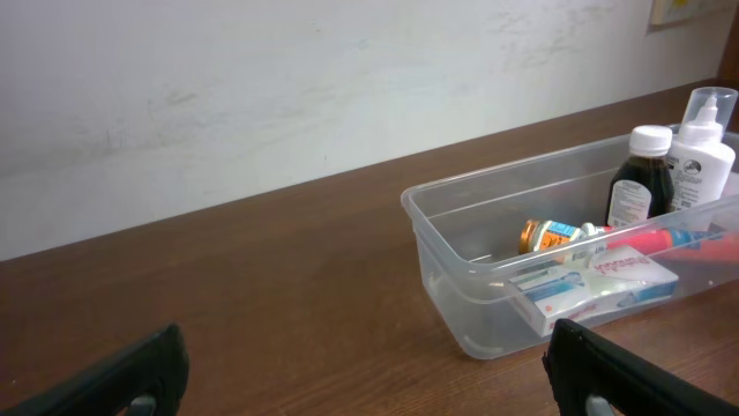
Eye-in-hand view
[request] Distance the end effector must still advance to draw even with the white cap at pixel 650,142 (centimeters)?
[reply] 25.9
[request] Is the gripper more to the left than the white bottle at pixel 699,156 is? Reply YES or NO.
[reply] YES
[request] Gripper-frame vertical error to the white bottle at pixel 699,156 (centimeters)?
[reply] down: 3.1
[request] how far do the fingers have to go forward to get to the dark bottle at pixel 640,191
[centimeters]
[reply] 25.4
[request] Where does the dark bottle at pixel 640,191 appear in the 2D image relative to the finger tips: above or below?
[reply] above
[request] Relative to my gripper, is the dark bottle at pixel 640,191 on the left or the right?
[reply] right
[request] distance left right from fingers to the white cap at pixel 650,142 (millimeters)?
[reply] right: 255
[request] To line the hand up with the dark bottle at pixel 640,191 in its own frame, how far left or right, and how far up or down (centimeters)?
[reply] right: 25.7; down: 6.8
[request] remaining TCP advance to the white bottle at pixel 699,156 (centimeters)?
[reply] 24.6
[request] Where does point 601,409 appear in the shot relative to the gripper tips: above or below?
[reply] below
